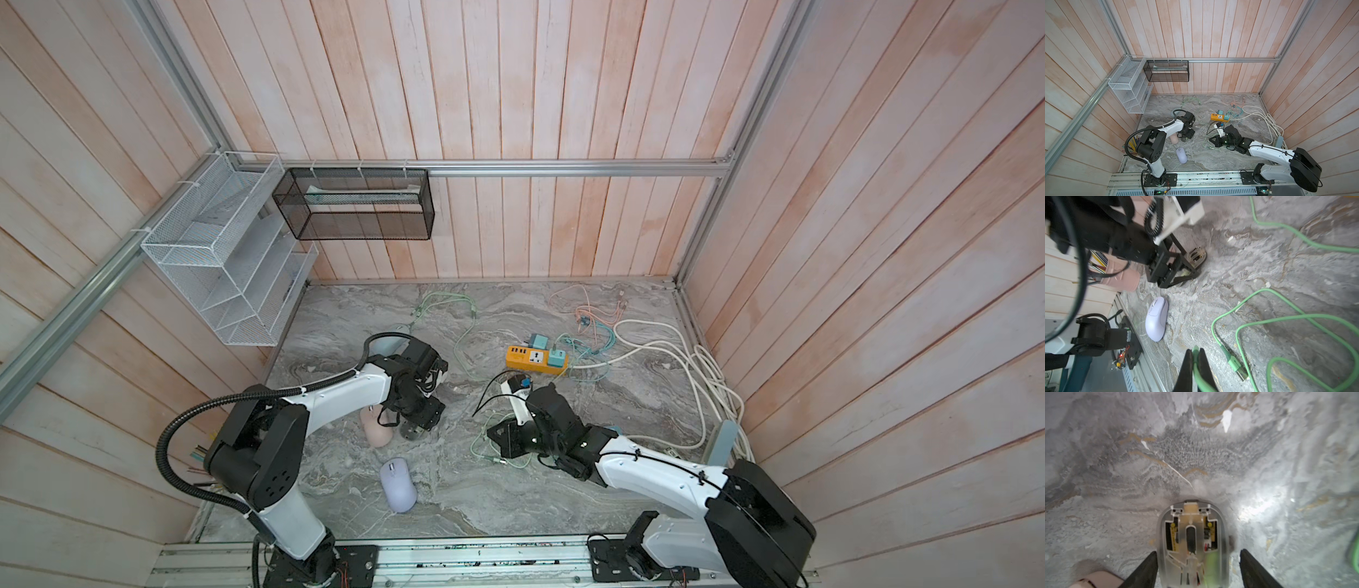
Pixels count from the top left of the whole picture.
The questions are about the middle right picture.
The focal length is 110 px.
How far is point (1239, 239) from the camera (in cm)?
21.6
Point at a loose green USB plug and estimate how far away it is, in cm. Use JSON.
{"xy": [1236, 365], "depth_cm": 16.2}
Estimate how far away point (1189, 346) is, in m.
0.231
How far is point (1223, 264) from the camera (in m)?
0.227
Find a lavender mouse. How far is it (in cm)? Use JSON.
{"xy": [1156, 319], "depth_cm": 27.4}
